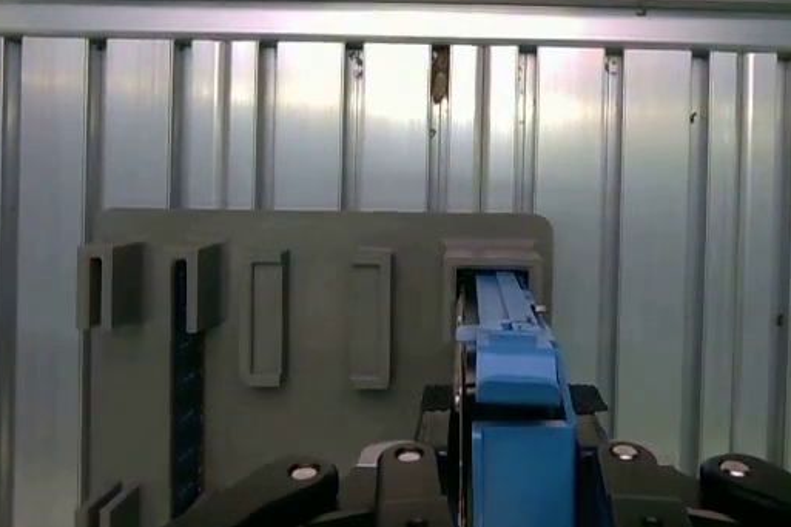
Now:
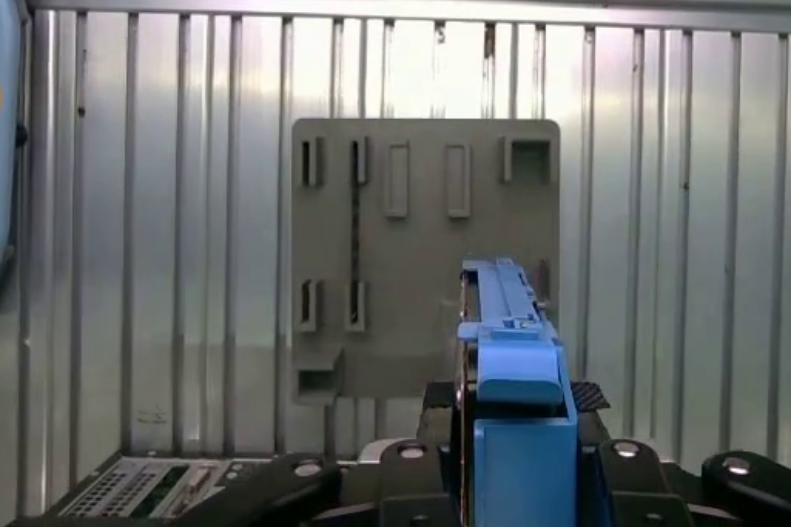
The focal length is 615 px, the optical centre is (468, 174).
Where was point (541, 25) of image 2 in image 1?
[530, 47]
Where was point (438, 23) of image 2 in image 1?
[351, 43]
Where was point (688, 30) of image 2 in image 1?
[787, 49]
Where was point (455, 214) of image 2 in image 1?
[371, 385]
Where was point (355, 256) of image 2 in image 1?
[199, 452]
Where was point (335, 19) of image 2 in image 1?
[176, 37]
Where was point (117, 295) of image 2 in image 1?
out of view
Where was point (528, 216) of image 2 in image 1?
hidden
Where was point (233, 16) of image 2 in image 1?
[7, 34]
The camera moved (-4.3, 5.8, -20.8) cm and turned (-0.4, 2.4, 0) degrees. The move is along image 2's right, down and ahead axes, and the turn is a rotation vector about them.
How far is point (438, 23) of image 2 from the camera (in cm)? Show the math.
Match in image 1: (351, 43)
Lens distortion: small
Without the rotation = (351, 43) rotated by (0.4, -2.4, 0) degrees = (324, 37)
Shift in x = 324 - 438 = -114 px
Pixels from centre = 324 - 468 = -144 px
Depth = (focal length * move right - pixels from centre * move ahead) / shift = (615 * (-4.3) - (-144) * (-20.8)) / (-114) = (-2644.5 - 2995.2) / (-114) = -5639.7 / (-114) = 49.5 cm
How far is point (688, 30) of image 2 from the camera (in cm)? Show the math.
Match in image 1: (787, 49)
Lens distortion: small
Without the rotation = (787, 49) rotated by (0.4, -2.4, 0) degrees = (755, 47)
Shift in x = 755 - 688 = 67 px
Pixels from centre = 755 - 468 = 287 px
Depth = (focal length * move right - pixels from centre * move ahead) / shift = (615 * (-4.3) - 287 * (-20.8)) / 67 = (-2644.5 - (-5969.6)) / 67 = 3325.1 / 67 = 49.6 cm
